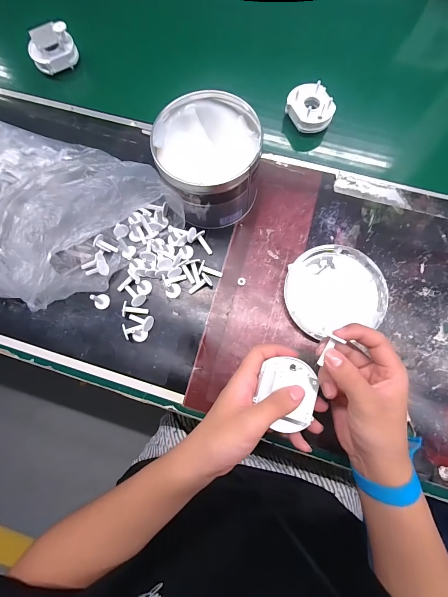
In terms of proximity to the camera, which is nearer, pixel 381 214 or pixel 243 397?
pixel 243 397

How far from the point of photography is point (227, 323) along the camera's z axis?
0.39 m

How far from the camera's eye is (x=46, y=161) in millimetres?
428

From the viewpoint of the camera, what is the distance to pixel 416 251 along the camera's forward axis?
39.7cm

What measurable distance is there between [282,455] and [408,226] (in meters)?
0.42

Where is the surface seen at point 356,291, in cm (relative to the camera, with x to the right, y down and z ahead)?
(17.5, -1.0, 38.7)

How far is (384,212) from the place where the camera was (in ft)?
1.35

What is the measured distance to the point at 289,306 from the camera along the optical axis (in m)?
0.38

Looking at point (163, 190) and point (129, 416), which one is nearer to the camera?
point (163, 190)

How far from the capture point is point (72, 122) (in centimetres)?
46.6

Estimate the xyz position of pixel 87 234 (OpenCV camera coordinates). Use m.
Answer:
(-0.156, -0.073, 0.334)

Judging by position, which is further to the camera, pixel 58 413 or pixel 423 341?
pixel 58 413

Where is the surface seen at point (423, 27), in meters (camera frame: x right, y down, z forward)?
(0.391, -0.532, 0.573)

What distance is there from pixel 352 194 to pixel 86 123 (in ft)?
1.41

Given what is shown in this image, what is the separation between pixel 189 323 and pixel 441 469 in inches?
13.49

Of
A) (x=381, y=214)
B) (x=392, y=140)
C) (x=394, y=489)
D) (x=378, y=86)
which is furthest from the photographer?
(x=392, y=140)

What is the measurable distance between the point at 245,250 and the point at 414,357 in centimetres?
25.4

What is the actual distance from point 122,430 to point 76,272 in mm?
1907

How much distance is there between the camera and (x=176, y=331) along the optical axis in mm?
385

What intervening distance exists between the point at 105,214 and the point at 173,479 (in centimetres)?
28.7

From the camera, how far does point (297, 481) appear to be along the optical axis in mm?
484

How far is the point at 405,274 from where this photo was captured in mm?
390

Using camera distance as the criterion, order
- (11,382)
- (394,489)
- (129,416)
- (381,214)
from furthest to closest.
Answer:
1. (129,416)
2. (11,382)
3. (381,214)
4. (394,489)
